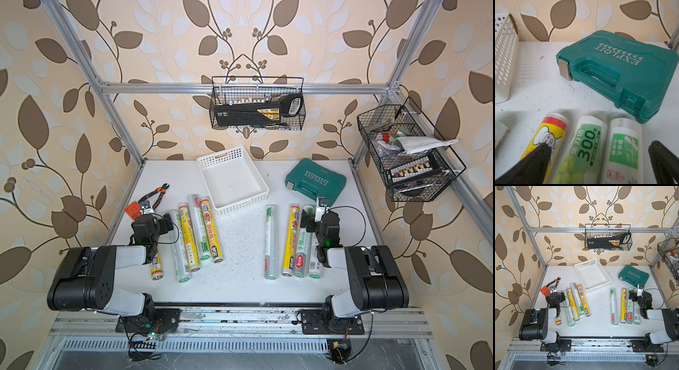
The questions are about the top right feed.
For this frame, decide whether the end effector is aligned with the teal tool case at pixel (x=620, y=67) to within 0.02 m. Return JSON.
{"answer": false}
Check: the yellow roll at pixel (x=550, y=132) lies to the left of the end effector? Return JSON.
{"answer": true}
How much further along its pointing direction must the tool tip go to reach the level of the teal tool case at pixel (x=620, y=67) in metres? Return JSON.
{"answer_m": 0.147}
